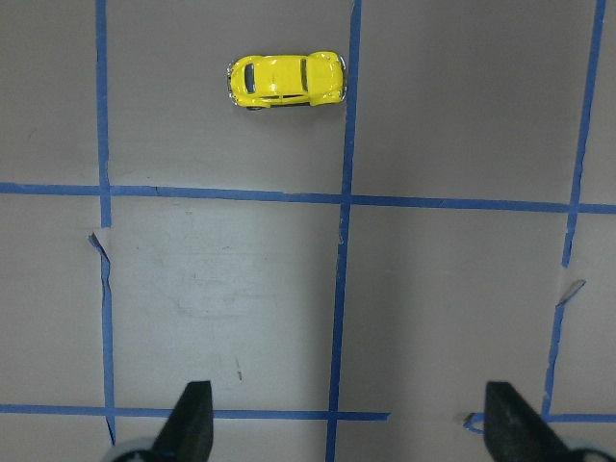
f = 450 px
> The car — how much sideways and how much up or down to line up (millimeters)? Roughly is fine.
41mm to the left, then 169mm up.
